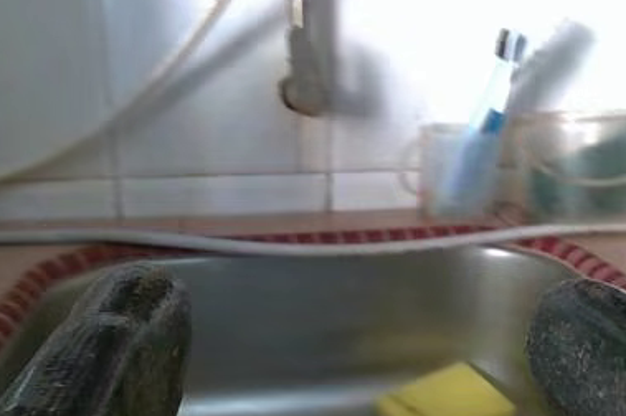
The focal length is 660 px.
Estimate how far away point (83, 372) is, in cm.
7.0
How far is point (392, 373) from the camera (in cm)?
57.6
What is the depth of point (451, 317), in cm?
56.3
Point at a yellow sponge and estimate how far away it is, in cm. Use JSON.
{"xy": [448, 408], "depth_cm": 53.0}
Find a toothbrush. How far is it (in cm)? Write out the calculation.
Pixel: (469, 187)
Edges: (458, 213), (526, 38)
Span in pixels = √((526 - 458)² + (213 - 38)²) = 188 px
True span ≈ 15.1 cm
Depth = focal length × true span / span in pixels = 660 × 15.1 / 188 = 53.0 cm
